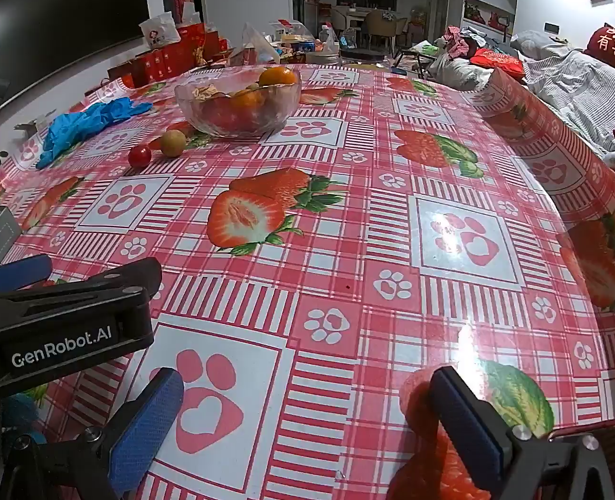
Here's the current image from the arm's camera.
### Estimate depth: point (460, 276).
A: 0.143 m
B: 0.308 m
A

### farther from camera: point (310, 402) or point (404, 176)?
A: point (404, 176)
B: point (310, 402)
A

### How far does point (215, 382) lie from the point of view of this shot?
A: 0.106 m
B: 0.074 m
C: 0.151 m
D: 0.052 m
A

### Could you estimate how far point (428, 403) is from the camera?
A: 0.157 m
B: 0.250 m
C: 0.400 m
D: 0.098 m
D

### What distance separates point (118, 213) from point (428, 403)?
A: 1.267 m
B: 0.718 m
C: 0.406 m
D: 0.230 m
D

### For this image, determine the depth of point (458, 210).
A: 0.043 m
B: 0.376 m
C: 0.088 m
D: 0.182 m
D

